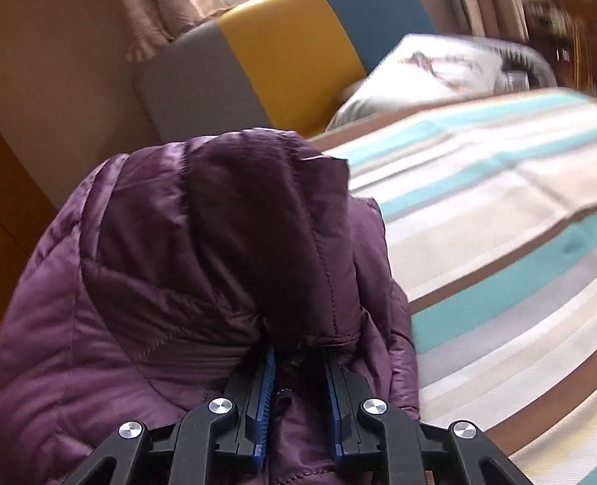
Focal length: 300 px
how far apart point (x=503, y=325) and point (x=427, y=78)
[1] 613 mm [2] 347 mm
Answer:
[1] 613 mm
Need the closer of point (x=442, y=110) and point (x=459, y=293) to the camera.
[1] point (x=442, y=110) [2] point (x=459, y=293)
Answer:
[2] point (x=459, y=293)
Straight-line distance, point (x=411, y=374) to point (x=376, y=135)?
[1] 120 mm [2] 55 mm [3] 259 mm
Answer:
[3] 259 mm
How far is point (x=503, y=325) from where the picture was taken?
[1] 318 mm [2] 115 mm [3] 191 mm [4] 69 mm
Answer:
[2] 115 mm
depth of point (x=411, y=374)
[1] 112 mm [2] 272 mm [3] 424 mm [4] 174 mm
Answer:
[1] 112 mm
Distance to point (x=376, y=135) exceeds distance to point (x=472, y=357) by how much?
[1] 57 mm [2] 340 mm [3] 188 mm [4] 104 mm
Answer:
[3] 188 mm
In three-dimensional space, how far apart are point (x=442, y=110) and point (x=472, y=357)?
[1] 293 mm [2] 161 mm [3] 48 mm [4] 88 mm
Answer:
[1] 293 mm
